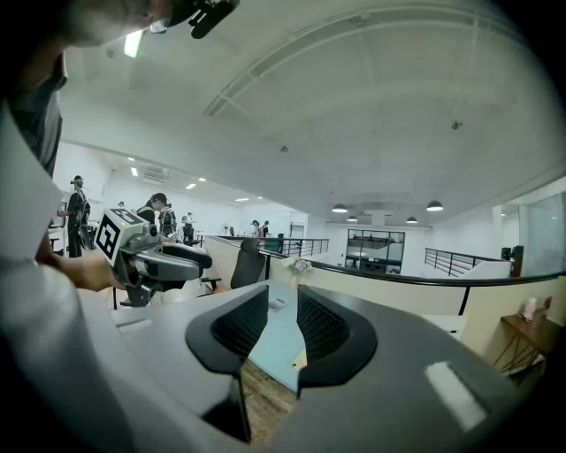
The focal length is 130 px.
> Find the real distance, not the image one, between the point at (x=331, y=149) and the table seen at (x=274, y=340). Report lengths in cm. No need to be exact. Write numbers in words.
Three hundred ninety-four centimetres
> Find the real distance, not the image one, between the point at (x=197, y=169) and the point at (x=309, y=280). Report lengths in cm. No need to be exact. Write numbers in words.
Two hundred sixty-six centimetres
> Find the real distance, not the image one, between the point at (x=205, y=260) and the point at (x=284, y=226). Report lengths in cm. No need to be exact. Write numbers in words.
Five hundred ninety-five centimetres
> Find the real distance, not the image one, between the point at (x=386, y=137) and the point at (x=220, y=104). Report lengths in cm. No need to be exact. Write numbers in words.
Three hundred fifty-six centimetres
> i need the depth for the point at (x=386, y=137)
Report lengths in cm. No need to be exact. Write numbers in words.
Two hundred thirty-four centimetres
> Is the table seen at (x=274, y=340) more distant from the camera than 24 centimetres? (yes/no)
Yes
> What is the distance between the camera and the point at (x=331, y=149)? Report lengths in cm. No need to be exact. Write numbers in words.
Three hundred twenty-eight centimetres
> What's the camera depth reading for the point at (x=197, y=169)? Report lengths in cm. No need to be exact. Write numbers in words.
Two hundred twenty-two centimetres
